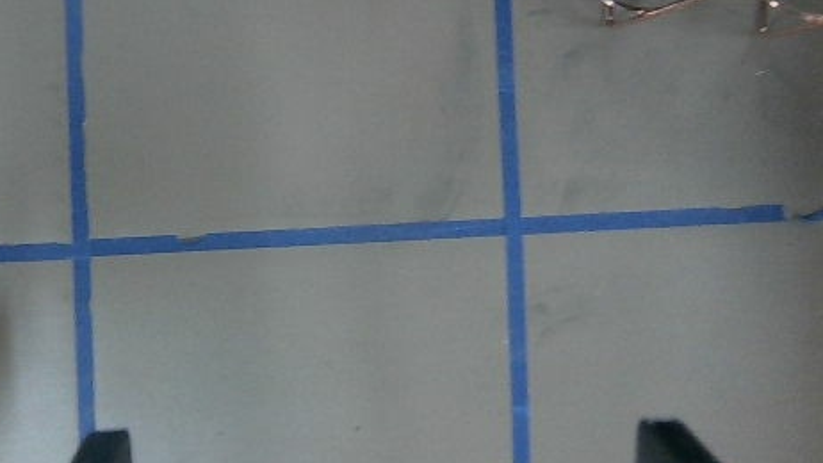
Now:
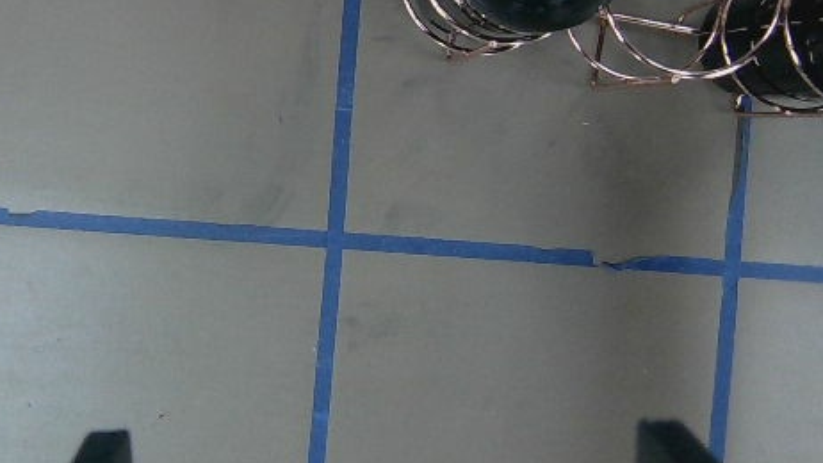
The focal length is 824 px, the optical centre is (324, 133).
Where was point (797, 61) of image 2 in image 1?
out of view
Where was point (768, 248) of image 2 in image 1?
out of view
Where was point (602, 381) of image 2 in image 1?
[810, 340]
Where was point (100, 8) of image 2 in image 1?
[245, 19]
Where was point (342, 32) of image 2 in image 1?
[495, 12]
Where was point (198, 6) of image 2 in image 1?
[344, 4]
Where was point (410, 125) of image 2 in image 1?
[577, 99]
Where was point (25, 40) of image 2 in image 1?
[173, 61]
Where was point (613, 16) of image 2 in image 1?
out of view
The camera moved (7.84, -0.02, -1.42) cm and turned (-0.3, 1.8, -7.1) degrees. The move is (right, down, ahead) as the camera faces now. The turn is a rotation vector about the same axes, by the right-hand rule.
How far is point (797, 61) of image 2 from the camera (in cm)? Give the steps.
Match in image 1: out of view, so can't triangulate
Estimated depth ≈ 37.7 cm
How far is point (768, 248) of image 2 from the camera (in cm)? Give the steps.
Match in image 1: out of view, so can't triangulate
Estimated depth ≈ 48.7 cm
